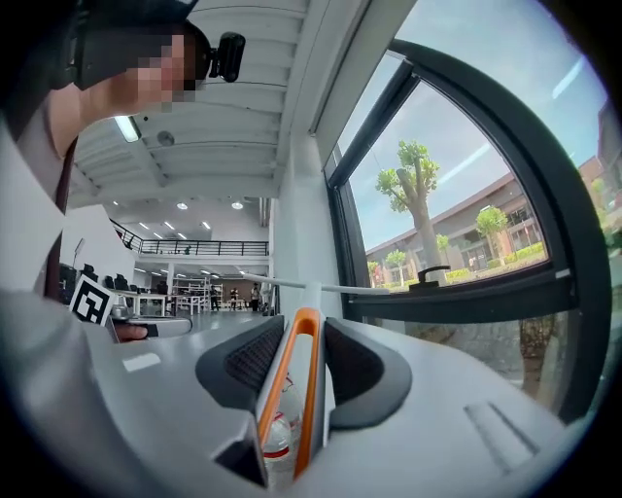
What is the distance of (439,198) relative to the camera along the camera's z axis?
1.396ft

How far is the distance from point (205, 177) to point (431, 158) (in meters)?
2.845

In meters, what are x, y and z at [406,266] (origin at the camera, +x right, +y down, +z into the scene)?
(0.444, 0.097, 0.578)

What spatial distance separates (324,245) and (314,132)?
1.211 metres

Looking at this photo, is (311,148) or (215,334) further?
(311,148)

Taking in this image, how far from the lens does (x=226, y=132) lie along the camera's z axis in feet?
4.702

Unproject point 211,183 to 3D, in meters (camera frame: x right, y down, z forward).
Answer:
(-1.574, -1.019, 2.066)

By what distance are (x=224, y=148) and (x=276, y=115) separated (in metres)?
0.862

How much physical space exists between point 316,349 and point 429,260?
612 mm

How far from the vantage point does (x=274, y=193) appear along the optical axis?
230.2 centimetres

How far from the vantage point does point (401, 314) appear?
0.509 m

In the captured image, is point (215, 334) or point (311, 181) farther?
point (311, 181)

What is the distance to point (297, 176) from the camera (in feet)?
3.449

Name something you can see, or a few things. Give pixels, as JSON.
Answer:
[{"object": "blade", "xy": [321, 287]}]

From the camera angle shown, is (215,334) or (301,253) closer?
(215,334)

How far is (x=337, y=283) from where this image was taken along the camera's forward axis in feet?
2.885

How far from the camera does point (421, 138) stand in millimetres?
451

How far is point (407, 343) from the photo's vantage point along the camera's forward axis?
5.1 cm
